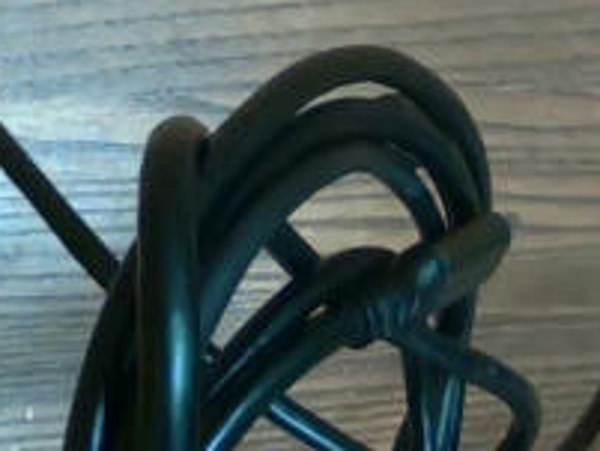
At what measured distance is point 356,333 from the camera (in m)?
0.113

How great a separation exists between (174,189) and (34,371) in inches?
6.71

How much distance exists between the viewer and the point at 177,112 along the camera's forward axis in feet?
0.909

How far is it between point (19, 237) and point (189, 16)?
0.268ft

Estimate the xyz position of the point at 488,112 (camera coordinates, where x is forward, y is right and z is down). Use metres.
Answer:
(0.325, 0.057, -0.035)

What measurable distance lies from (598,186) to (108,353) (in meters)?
0.278

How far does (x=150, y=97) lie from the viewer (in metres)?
0.274

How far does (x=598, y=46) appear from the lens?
0.349 metres

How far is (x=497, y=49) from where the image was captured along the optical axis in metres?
0.330

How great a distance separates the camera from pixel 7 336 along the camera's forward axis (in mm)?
246

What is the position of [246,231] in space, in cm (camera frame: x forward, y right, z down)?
(9.9, -0.6, 0.1)

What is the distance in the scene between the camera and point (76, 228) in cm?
25.4

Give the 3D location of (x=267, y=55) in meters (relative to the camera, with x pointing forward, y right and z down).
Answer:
(0.292, -0.011, -0.049)

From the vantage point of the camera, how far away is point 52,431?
247 millimetres

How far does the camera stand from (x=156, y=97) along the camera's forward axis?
27.5 cm
